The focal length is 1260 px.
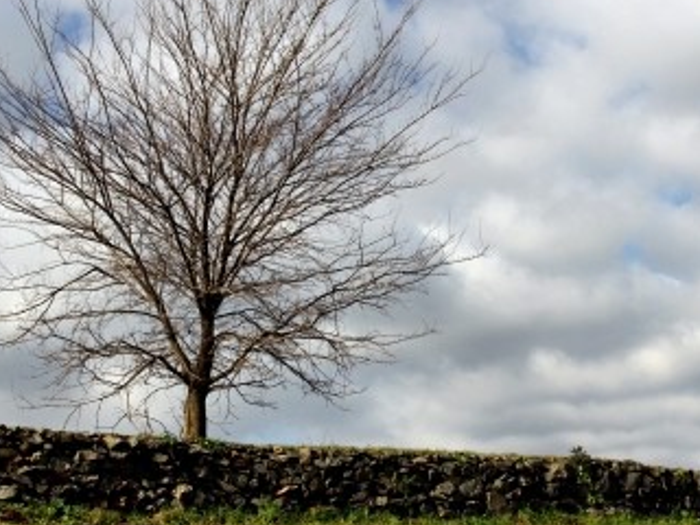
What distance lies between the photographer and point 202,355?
22168 millimetres

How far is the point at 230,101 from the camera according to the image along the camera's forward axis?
2298 cm

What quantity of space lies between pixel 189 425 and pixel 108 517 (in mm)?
5074

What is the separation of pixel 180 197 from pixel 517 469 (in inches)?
298

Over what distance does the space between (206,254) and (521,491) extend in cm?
685

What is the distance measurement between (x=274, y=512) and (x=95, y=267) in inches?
263

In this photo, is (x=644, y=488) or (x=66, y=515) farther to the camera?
(x=644, y=488)

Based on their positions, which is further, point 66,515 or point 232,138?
point 232,138

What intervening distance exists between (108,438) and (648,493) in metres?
9.42

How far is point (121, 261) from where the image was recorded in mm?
22568

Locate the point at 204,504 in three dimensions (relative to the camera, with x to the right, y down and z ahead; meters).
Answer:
(-2.11, 3.52, 18.30)

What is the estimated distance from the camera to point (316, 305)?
22.4 metres

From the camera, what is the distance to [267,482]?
1893 cm

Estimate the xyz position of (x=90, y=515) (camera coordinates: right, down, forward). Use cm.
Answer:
(-354, 345, 1719)

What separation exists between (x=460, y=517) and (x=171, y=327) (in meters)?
6.19

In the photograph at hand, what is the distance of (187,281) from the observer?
22.1 metres

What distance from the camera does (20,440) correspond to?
1791cm

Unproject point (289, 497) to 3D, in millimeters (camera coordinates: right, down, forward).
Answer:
(-905, 3542, 18918)

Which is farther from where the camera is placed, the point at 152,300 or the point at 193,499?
the point at 152,300

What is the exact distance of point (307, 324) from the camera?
22.2 m

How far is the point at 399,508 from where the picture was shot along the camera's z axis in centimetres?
1951
